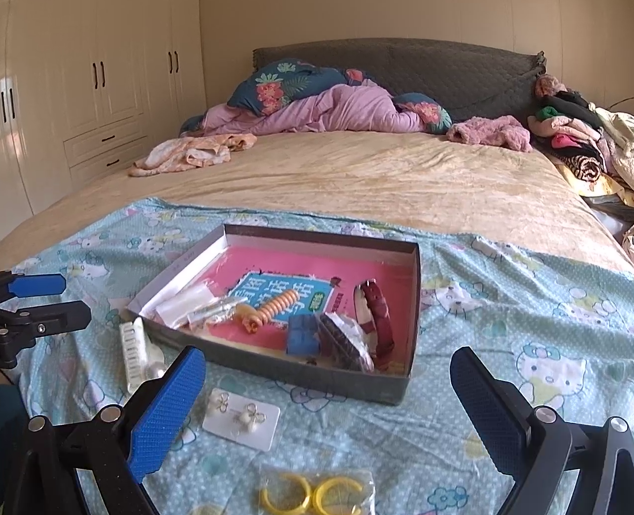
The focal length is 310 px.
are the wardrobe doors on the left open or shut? the wardrobe doors are shut.
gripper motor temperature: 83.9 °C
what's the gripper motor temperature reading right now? 83.9 °C
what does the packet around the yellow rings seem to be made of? clear plastic
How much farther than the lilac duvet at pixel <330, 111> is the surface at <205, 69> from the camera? 1.03 metres
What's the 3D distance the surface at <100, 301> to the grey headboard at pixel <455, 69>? 2.09 metres
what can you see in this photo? there's a bed with a headboard and rumpled bedding, a hello kitty cloth, an open box of small items, a card of earrings, two yellow rings in a packet, a pile of clothes, white wardrobes and some gripper jaws.
